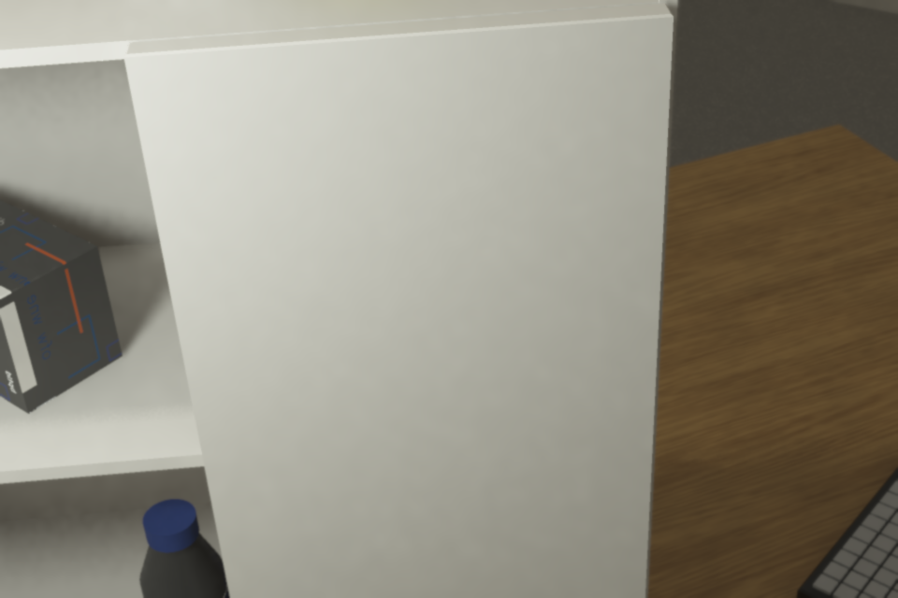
Operator: Q: distance between the spot at pixel <767, 428> and the spot at pixel <275, 331> in centimeters? Round it. Leave out the unit.
Robot: 86
Operator: What is the depth value of the spot at pixel <275, 331> in centimeters? Round it. Leave out the unit.
Robot: 62
Operator: How far would I have to move to get from the spot at pixel <894, 528> to the spot at pixel <564, 406> in a straight line in centimeters? Round it. Leave out the unit.
Robot: 68
Operator: From the camera, how far is the spot at pixel <205, 505> in centimeters? Round it. Leave out the unit.
Robot: 98
Operator: How far is it from the spot at pixel <205, 505> over to the spot at pixel <301, 178> in centimeters? Round it. Leave out the unit.
Robot: 46
Operator: Check which of the spot at pixel <564, 406> and the spot at pixel <894, 528> is farther from the camera.
Robot: spot at pixel <894, 528>
Operator: Checking: how far is the spot at pixel <301, 178> from my camera right now in centimeters? Round it. Leave out the unit.
Robot: 58
